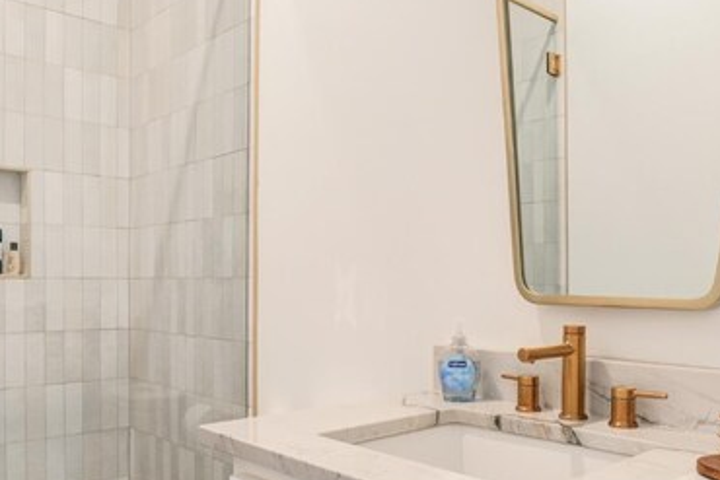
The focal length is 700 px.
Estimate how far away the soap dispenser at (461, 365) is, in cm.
133.9
